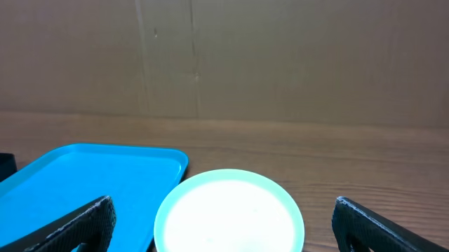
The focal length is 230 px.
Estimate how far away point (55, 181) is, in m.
0.403
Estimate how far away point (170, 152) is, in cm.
46.4
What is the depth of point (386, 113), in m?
0.572
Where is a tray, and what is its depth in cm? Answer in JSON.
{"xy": [83, 171], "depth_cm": 42.9}
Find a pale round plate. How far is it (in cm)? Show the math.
Pixel: (228, 212)
Opposite edges: (158, 210), (299, 210)
Size in pixels = 299 - 158 = 141 px
True size ≈ 18.3 cm
Distance = focal length * true size / size in pixels = 230 * 18.3 / 141 = 29.9 cm
